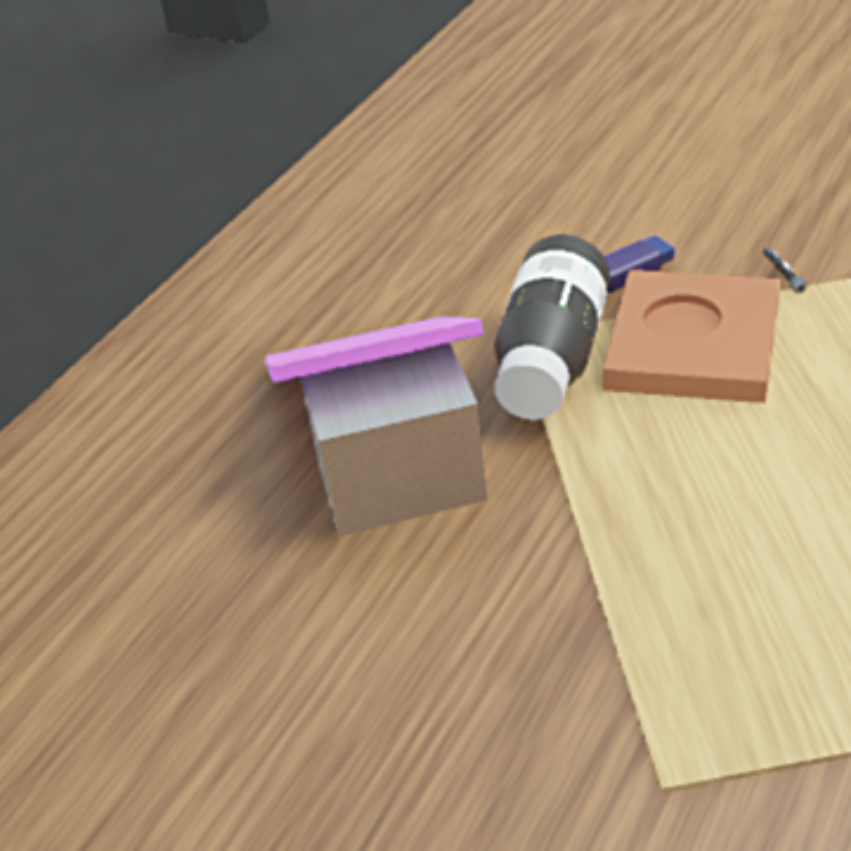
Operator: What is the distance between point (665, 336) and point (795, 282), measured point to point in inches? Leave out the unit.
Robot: 3.0
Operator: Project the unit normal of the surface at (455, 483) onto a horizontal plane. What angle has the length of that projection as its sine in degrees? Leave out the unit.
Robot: 90
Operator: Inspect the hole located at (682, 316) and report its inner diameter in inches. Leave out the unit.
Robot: 1.4
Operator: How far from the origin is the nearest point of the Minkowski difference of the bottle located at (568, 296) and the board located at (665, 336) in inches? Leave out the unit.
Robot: 0.3
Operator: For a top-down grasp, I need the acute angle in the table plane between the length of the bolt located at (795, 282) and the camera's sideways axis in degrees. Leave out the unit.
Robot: 74
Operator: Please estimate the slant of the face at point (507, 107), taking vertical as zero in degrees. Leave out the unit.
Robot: 90
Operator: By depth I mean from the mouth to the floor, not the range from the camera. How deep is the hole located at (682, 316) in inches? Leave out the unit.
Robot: 0.2
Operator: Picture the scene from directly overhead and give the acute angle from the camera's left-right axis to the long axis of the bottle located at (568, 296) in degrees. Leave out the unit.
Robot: 76
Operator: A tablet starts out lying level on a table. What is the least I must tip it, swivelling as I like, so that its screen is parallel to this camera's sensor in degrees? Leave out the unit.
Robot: 51
